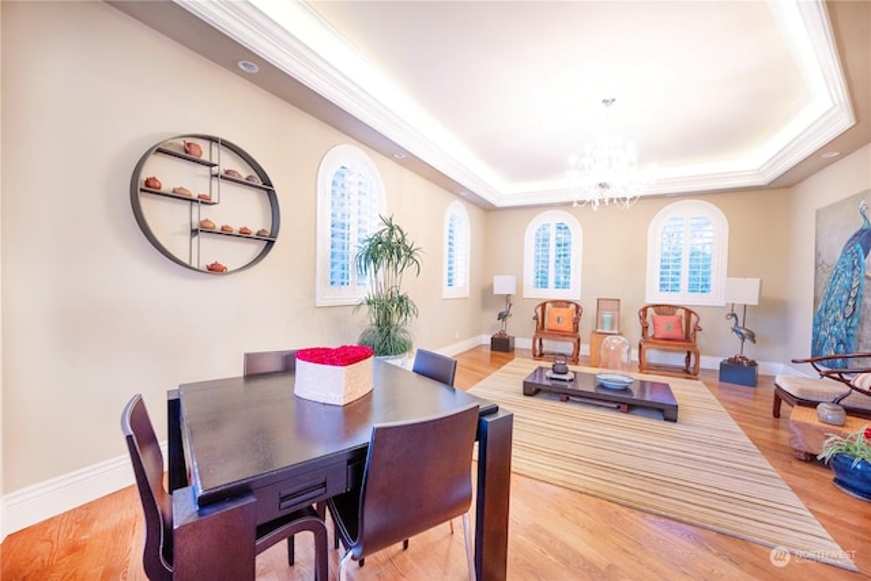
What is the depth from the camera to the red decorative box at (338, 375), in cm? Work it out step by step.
Edge pixels: (294, 376), (373, 376)
True size across the line of sight ≈ 31.3 cm
Size in pixels = 373 − 294 = 79 px
Focal length ≈ 350 px
Distance from the camera = focal length × true size / size in pixels = 350 × 31.3 / 79 = 138.7 cm
